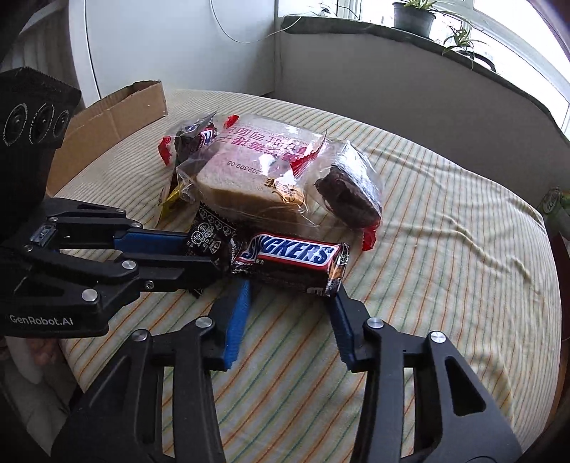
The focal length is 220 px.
In this image, the depth of point (334, 62) is roughly 532 mm.
Point (258, 243) lies at roughly 114 mm from the camera.
Of point (155, 392) and point (405, 85), the one in front from the camera's view is point (155, 392).
By my estimate, point (359, 52) is 462 mm from the camera.
